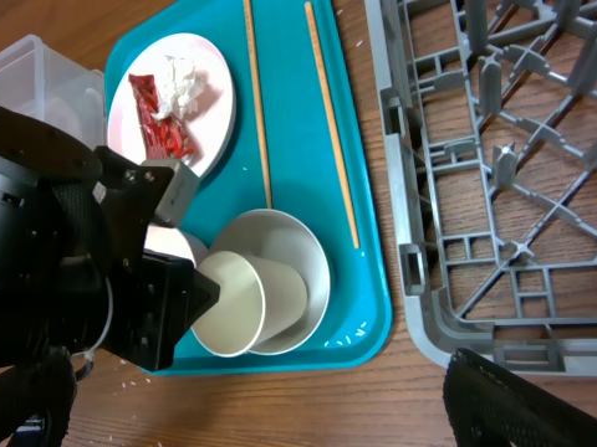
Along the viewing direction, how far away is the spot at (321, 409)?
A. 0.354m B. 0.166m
A. 0.354m
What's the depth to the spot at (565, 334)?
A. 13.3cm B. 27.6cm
B. 27.6cm
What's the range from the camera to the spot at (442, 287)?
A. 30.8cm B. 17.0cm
A. 30.8cm
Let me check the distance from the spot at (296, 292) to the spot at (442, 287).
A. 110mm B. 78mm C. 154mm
A. 110mm
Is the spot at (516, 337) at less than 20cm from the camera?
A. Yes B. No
B. No
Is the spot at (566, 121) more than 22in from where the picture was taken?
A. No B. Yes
A. No
